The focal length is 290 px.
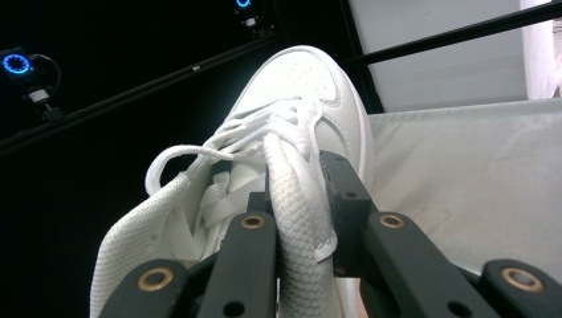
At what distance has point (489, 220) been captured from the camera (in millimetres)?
206

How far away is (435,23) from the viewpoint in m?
1.42

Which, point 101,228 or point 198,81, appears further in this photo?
point 198,81

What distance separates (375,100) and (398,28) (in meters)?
0.45

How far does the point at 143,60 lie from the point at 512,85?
5.384 feet

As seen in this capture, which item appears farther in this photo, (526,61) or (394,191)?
(526,61)

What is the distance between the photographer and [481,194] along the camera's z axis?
234 millimetres

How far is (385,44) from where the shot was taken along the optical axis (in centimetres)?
164.7

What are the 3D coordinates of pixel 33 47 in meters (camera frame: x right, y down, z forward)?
(-0.765, -0.345, 0.888)

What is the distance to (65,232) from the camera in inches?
39.04

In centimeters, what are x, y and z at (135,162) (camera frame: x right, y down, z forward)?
(-55.7, 1.6, 110.8)

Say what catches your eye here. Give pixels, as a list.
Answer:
- laces [225,142]

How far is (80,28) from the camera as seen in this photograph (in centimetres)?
96.0

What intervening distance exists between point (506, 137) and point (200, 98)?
3.711 ft

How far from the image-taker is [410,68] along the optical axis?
1624 millimetres

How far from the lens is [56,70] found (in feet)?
3.04

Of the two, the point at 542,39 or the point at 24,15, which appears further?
the point at 542,39

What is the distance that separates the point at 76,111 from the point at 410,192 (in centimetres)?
107.2
